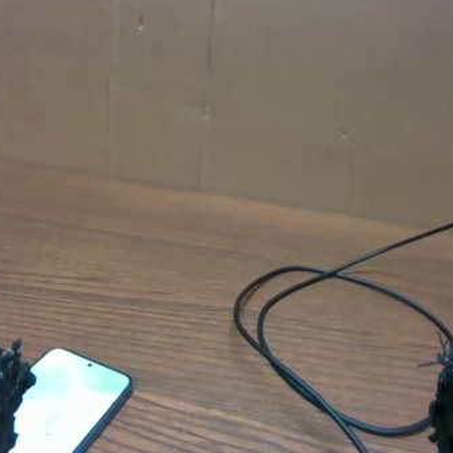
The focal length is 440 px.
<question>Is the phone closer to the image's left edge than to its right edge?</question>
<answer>yes</answer>
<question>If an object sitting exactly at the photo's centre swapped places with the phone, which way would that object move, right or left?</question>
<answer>left</answer>
